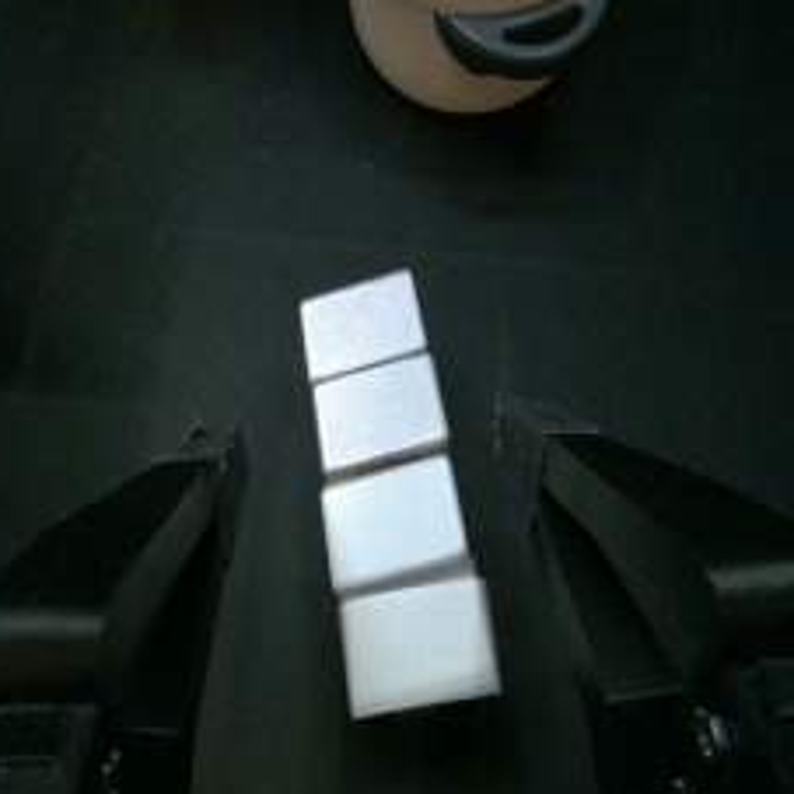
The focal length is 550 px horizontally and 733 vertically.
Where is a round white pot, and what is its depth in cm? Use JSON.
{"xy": [459, 15], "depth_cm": 18.6}
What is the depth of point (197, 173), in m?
0.23
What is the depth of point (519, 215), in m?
0.21
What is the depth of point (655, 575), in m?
0.08
